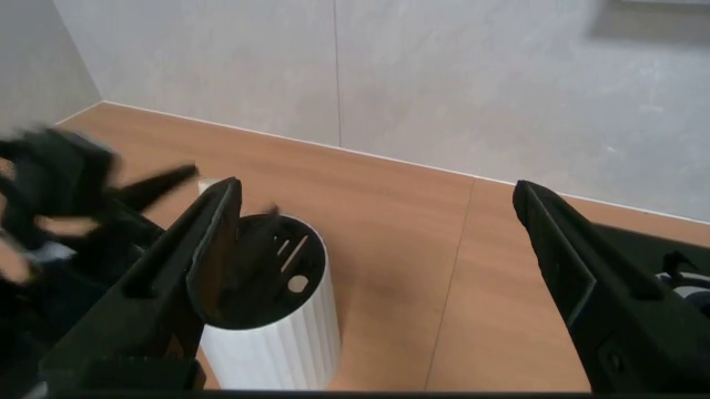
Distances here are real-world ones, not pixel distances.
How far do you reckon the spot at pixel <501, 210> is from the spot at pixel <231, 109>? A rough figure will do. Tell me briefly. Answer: Roughly 69 cm in a straight line.
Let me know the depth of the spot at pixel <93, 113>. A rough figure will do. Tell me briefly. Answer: Somewhere near 105 cm.
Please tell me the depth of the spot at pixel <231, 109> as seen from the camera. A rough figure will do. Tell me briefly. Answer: 92 cm or so.
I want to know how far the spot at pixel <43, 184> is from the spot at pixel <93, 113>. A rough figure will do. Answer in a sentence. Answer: It comes to 105 cm.
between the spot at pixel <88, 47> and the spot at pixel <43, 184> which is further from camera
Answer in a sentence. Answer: The spot at pixel <88, 47> is further.
